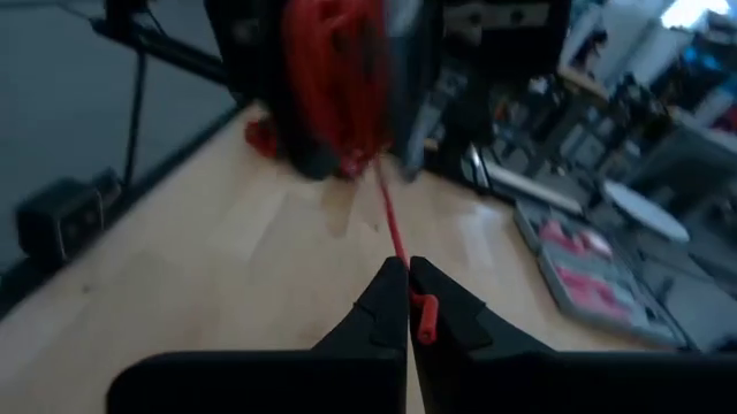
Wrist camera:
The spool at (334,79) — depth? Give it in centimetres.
About 9.5 cm
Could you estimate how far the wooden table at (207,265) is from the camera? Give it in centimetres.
About 33.1 cm
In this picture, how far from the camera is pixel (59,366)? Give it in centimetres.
About 22.7 cm
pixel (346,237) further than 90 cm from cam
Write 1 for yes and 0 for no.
0
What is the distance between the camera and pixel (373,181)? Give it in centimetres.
About 57.7 cm
